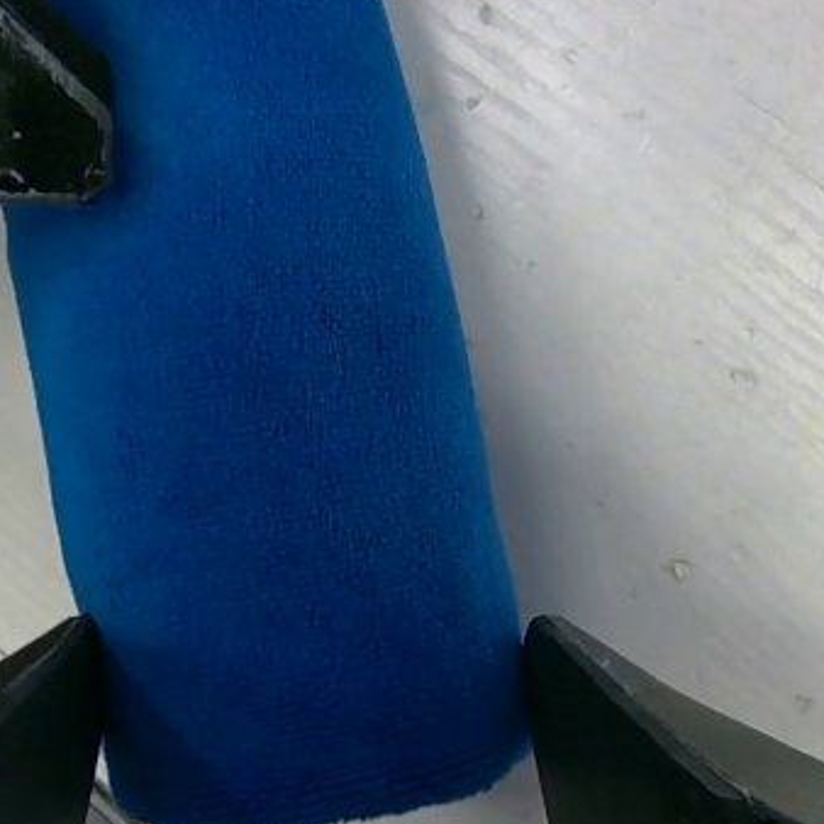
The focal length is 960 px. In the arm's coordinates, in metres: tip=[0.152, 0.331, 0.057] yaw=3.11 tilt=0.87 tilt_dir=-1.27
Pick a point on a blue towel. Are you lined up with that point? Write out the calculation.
Blue towel: pixel (269, 471)
Where the gripper would land if it went straight down: (315, 640)
Offset right in the image ≈ -0.001 m
Offset up in the image ≈ 0.027 m
Image right, in the arm's axes = (cos(yaw), sin(yaw)) = (cos(3.11), sin(3.11)) = (-1.000, 0.032)
Image up, in the arm's axes = (-sin(yaw), cos(yaw)) = (-0.032, -1.000)
Move = offset right · image right + offset up · image up = -0.001 · (-1.000, 0.032) + 0.027 · (-0.032, -1.000) = (0.000, -0.027) m
Goal = tip + move = (0.152, 0.331) + (0.000, -0.027) = (0.152, 0.304) m
Distance to move = √(0.000² + (-0.027)²) = 0.027 m
Lined up (within 0.02 m)? 0.027 ≥ 0.02, so no
